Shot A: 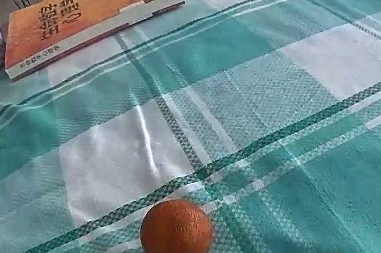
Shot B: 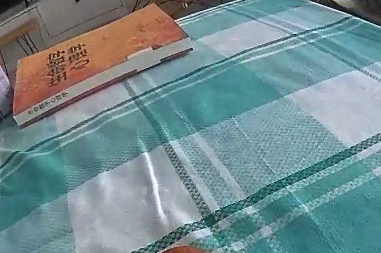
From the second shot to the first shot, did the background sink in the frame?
No
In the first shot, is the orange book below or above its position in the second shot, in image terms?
Above
